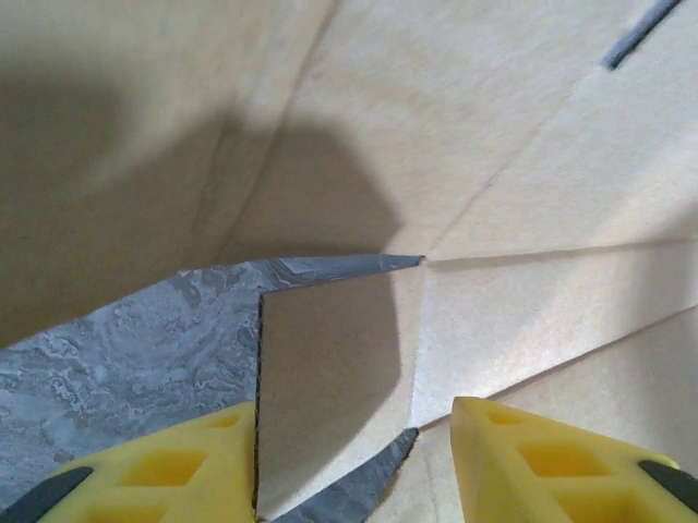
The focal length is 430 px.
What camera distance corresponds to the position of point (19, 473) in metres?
0.194

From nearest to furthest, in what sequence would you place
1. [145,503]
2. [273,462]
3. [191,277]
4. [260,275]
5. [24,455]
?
[145,503] < [273,462] < [24,455] < [191,277] < [260,275]

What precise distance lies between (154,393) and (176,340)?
0.118 feet

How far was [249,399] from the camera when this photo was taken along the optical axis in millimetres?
251

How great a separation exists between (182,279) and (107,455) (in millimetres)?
240

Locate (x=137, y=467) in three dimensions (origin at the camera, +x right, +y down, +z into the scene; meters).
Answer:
(-0.035, 0.034, 0.069)

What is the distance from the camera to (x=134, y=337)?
255 millimetres

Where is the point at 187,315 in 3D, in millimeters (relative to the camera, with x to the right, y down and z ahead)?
(-108, 34, 276)

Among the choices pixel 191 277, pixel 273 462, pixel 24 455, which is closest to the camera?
pixel 273 462

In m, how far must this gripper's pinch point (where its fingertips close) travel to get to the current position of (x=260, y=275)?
0.237

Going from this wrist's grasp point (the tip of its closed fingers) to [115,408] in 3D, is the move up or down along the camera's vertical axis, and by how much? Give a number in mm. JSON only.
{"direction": "down", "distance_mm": 42}

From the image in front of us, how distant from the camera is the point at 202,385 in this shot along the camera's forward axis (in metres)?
0.248

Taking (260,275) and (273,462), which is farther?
(260,275)

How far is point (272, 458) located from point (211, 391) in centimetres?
18.7

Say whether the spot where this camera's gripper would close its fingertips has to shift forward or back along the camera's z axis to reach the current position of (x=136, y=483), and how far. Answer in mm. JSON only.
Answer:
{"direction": "back", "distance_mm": 24}

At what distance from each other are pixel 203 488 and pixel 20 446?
0.665 ft

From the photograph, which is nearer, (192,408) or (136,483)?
(136,483)

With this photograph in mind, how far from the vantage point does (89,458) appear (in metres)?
0.067

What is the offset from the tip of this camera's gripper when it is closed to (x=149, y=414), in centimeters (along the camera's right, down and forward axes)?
(-11.1, 4.7, 13.5)

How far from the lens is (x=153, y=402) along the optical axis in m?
0.233

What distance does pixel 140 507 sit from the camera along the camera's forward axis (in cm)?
5.8

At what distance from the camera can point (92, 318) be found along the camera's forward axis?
0.254 metres

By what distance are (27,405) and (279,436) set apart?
20.6 centimetres

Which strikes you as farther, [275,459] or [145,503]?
[275,459]

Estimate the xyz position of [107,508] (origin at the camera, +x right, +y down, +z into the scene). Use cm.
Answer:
(-3.4, 3.4, 5.8)

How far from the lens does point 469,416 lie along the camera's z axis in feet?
0.270

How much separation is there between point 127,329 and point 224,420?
0.210 m
